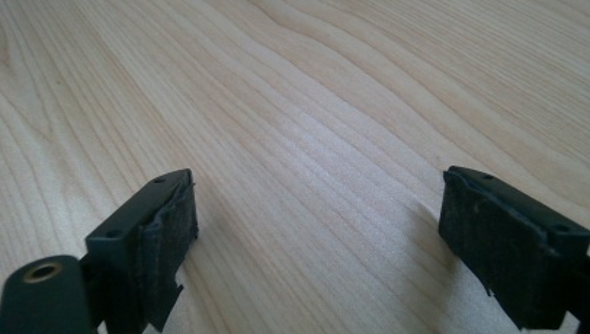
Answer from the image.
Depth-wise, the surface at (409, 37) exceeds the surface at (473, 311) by 6cm.
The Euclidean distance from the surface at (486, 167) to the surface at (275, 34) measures 11cm.
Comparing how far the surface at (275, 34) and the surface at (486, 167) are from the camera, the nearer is the surface at (486, 167).
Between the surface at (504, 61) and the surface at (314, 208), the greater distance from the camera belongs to the surface at (504, 61).
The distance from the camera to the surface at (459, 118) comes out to 13cm.
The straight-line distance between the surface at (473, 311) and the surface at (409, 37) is 12cm.
